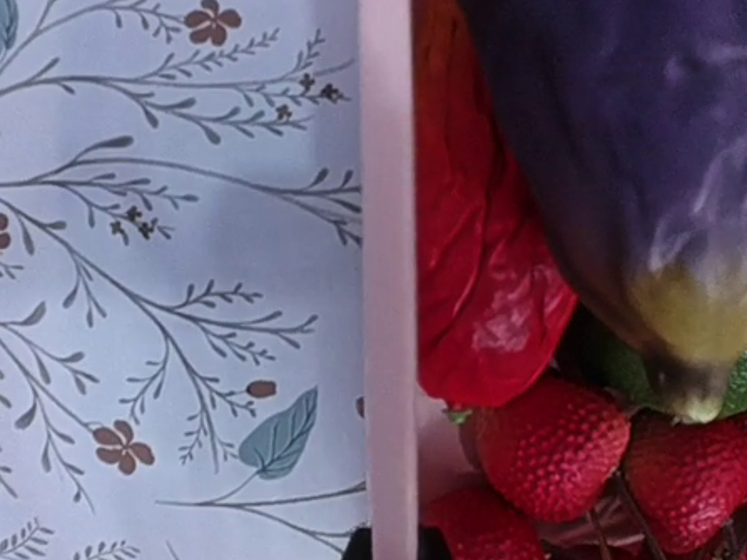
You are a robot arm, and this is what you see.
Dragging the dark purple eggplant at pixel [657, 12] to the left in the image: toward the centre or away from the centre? Toward the centre.
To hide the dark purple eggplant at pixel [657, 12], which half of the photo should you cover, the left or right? Right.
